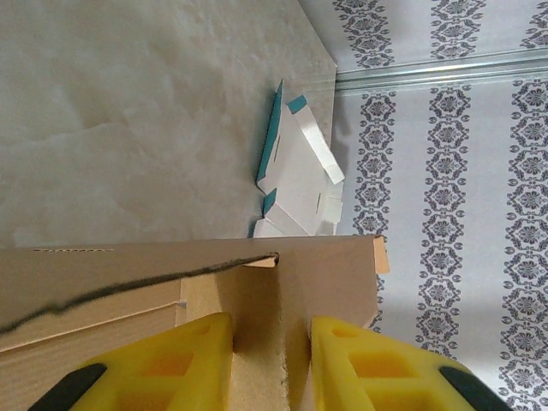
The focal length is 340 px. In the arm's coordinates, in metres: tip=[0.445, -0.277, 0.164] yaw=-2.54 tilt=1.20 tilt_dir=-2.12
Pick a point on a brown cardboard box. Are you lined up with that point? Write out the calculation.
Brown cardboard box: at (322, 274)
Spot straight below the gripper: (271, 331)
Offset right in the image: about 0.028 m
Offset up in the image: about 0.010 m
Image right, in the arm's axes = (cos(yaw), sin(yaw)) = (cos(-2.54), sin(-2.54)) = (-0.824, -0.566)
Image up, in the arm's axes = (-sin(yaw), cos(yaw)) = (0.566, -0.824)
Move = offset right * image right + offset up * image up = 0.028 * (-0.824, -0.566) + 0.010 * (0.566, -0.824) = (-0.017, -0.024) m
New position = tip + move = (0.445, -0.277) + (-0.017, -0.024) = (0.428, -0.301) m
Distance to move = sqrt((-0.017)^2 + (-0.024)^2) = 0.029 m
Lined up (within 0.02 m)? 0.029 >= 0.02, so no
